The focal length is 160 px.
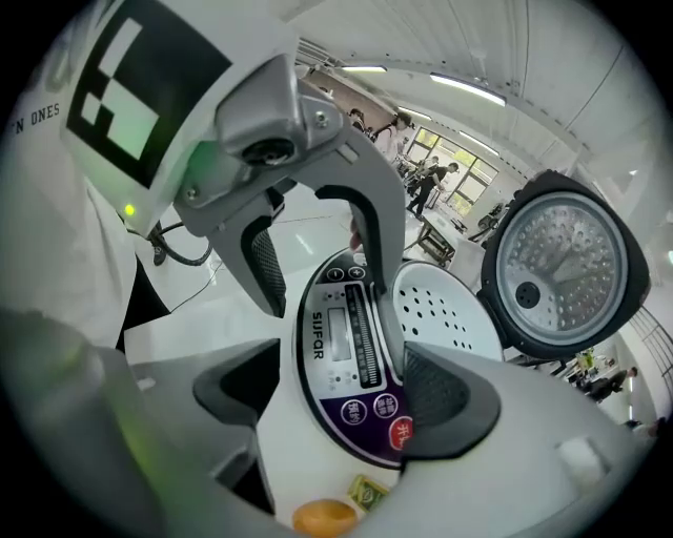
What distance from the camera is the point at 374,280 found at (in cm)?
12.9

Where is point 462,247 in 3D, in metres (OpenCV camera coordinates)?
(0.725, -0.101, 0.812)

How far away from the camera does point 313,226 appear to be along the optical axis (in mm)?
1946

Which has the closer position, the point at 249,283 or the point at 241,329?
the point at 249,283

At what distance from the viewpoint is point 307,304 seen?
12.5 cm

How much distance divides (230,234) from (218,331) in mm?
253

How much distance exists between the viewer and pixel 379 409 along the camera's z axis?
0.08 metres

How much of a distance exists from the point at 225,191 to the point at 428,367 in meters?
0.12

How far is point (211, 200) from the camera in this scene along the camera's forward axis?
7.2cm

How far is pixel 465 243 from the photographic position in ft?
2.64

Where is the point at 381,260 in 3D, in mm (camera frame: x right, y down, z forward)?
(30, -3, 117)

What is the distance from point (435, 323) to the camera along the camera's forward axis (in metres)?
0.23

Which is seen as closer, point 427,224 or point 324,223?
point 427,224

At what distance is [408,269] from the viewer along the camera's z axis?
0.739ft

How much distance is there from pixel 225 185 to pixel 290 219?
1982 millimetres

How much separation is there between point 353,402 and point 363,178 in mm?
140

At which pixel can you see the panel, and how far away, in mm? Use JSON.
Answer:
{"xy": [352, 348], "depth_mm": 102}
